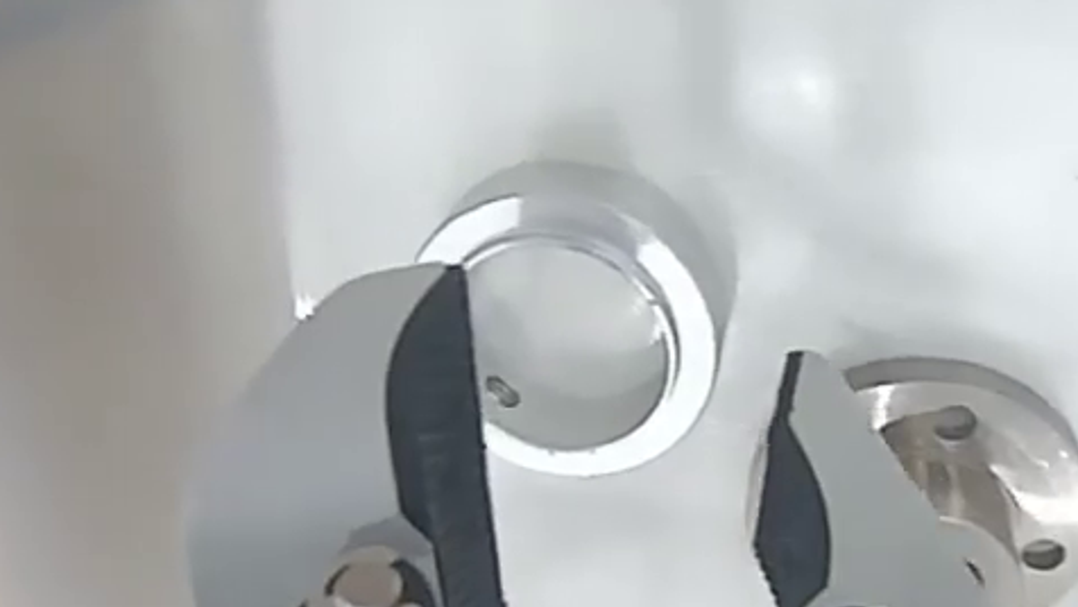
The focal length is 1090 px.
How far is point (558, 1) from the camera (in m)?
0.15
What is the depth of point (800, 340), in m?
0.17
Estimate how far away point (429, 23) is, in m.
0.16
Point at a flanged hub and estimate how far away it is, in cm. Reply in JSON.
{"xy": [990, 490], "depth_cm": 16.5}
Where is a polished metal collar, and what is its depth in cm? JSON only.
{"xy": [662, 266], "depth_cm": 15.7}
